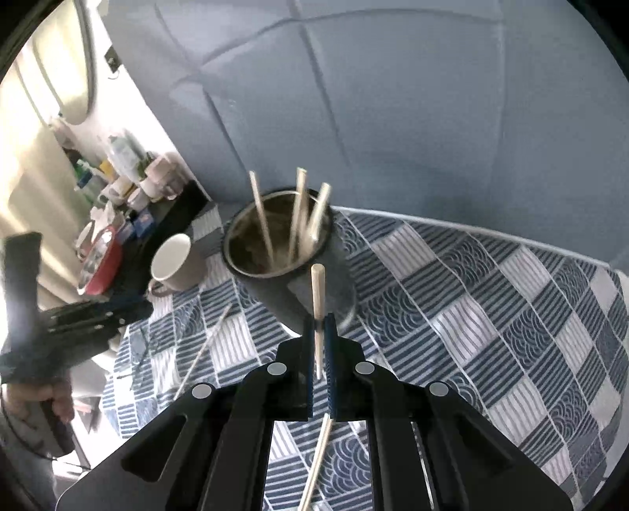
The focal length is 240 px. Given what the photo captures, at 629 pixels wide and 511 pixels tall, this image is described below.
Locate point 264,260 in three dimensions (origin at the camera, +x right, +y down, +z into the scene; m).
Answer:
(-0.054, -0.001, 0.267)

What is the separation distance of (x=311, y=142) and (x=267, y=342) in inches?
11.67

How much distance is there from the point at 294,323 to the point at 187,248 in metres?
0.270

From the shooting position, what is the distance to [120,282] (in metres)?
0.405

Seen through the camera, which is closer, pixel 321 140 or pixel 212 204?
pixel 321 140

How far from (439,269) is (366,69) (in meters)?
0.280

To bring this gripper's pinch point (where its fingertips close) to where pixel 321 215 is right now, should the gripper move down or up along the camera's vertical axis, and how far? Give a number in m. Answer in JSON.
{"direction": "up", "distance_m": 0.077}

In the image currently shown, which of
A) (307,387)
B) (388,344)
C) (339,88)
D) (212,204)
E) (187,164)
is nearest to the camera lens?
(307,387)

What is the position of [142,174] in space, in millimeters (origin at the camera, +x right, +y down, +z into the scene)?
(-446, -229, 488)

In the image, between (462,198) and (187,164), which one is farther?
(187,164)

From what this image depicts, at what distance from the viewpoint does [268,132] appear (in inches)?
13.15

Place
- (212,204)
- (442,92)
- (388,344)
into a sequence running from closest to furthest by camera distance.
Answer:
(442,92) → (388,344) → (212,204)

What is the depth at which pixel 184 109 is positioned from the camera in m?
0.332

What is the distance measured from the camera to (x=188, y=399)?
55 mm

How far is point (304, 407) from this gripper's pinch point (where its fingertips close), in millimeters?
67

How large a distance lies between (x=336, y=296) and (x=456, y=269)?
0.196 meters

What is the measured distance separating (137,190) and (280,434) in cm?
66.8

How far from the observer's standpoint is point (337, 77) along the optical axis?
8.64 inches

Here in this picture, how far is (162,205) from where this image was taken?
511 mm

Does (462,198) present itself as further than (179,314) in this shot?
No

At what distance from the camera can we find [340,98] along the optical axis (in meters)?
0.245

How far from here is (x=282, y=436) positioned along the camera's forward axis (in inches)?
9.75

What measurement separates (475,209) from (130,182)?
841 mm

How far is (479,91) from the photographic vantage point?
160 mm

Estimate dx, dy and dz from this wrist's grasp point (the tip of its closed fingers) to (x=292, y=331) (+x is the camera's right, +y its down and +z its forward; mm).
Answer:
(-30, 61, 199)

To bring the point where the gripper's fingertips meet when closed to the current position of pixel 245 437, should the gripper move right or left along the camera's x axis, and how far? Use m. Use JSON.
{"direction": "left", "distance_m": 0.017}

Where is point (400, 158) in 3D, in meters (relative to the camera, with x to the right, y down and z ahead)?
(0.116, -0.138, 0.288)
